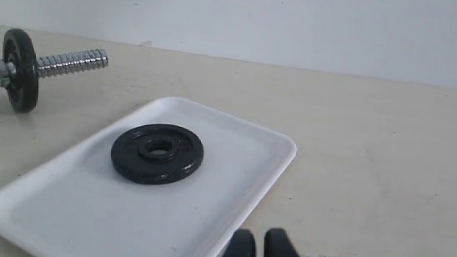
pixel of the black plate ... (157, 153)
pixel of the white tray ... (75, 239)
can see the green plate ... No.
